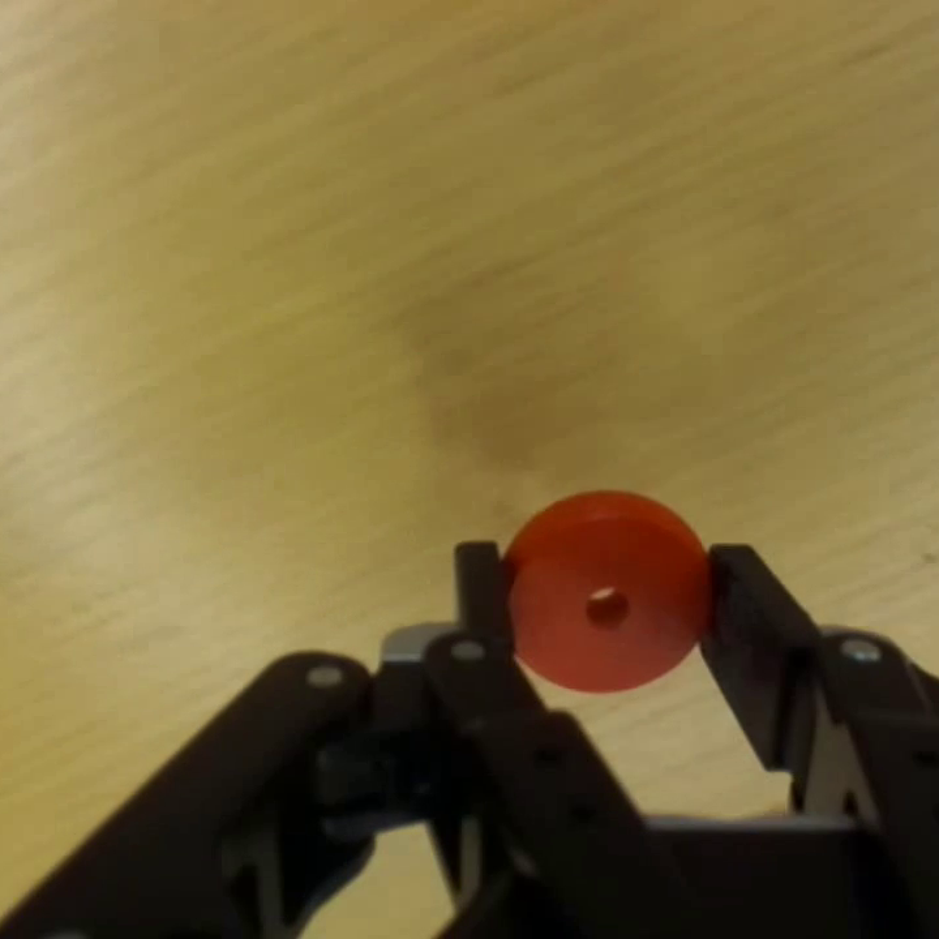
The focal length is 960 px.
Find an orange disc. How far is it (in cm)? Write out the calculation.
Location: (607, 567)
Edge pixels: (601, 492), (618, 690)
Size in pixels = √((618 − 601)² + (690 − 492)²) = 199 px
True size ≈ 3.6 cm
Depth = focal length × true size / size in pixels = 960 × 3.6 / 199 = 17.4 cm
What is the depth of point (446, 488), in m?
0.20
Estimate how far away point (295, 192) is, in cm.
17.0
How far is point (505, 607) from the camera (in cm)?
14.1
